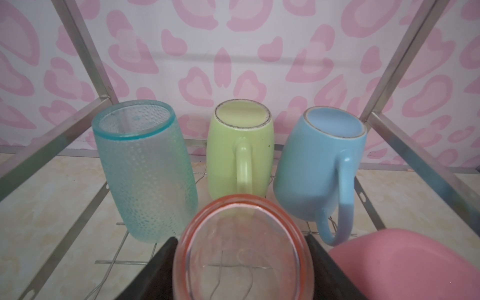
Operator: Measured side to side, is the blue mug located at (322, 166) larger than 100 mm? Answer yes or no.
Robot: No.
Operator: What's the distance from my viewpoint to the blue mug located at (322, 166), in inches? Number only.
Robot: 6.0
